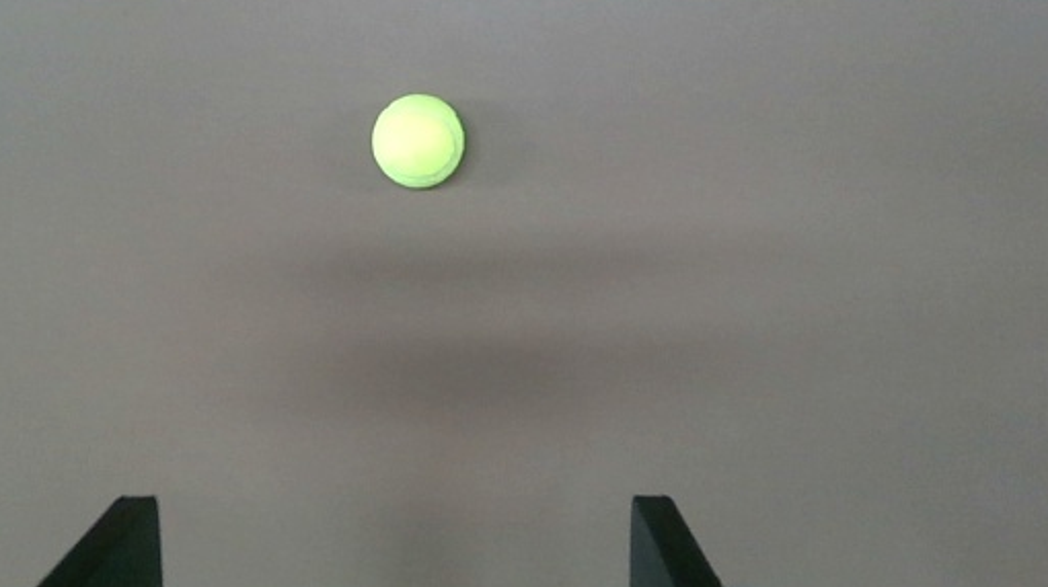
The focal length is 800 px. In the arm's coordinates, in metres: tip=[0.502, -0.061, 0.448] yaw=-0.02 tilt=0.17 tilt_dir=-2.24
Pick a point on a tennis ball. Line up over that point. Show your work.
Tennis ball: pixel (416, 132)
Where the gripper would land: (495, 156)
Gap right in the image ~ -0.053 m
Gap up in the image ~ 0.026 m
Image right, in the arm's axes = (cos(yaw), sin(yaw)) = (cos(-0.02), sin(-0.02)) = (1.000, -0.020)
Image up, in the arm's axes = (-sin(yaw), cos(yaw)) = (0.020, 1.000)
Move = gap right * image right + gap up * image up = -0.053 * (1.000, -0.020) + 0.026 * (0.020, 1.000) = (-0.052, 0.027) m
New position = tip + move = (0.502, -0.061) + (-0.052, 0.027) = (0.450, -0.034) m
Distance to move = sqrt((-0.052)**2 + 0.027**2) = 0.059 m
Already lined up (within 0.02 m)? 0.059 >= 0.02, so no
